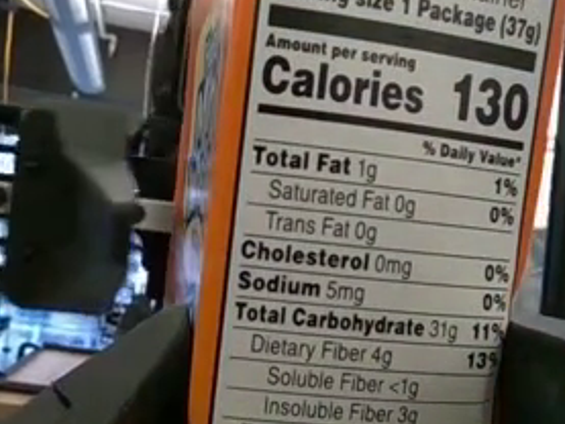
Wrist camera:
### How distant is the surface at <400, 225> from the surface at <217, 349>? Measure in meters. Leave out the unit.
0.028

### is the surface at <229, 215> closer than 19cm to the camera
yes

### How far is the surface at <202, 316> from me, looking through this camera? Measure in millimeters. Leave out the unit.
80

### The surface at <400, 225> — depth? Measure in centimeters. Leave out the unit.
8.3

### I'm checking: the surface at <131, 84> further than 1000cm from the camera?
no

